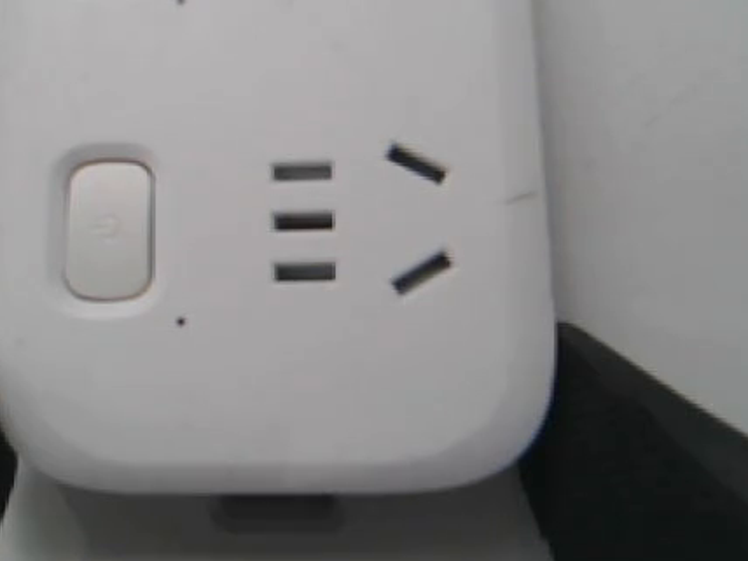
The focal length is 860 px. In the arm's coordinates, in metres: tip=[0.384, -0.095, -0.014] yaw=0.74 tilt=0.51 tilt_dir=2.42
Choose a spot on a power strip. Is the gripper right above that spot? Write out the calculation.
Power strip: at (266, 79)
Where the gripper would land: (274, 426)
Offset right in the image ~ 0.000 m
Offset up in the image ~ 0.042 m
Image right, in the arm's axes = (cos(yaw), sin(yaw)) = (cos(0.74), sin(0.74)) = (0.738, 0.674)
Image up, in the arm's axes = (-sin(yaw), cos(yaw)) = (-0.674, 0.738)
Move = offset right * image right + offset up * image up = 0.000 * (0.738, 0.674) + 0.042 * (-0.674, 0.738) = (-0.028, 0.031) m
New position = tip + move = (0.384, -0.095) + (-0.028, 0.031) = (0.356, -0.064) m
Distance to move = sqrt((-0.028)**2 + 0.031**2) = 0.042 m
Lined up (within 0.02 m)? 0.042 >= 0.02, so no
